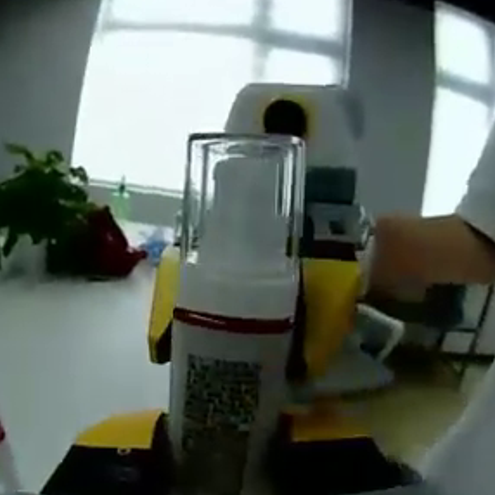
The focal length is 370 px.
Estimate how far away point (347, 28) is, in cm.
210.2
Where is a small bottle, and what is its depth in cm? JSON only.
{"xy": [244, 180], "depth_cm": 8.5}
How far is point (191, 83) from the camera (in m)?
2.296
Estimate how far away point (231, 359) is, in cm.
8.2
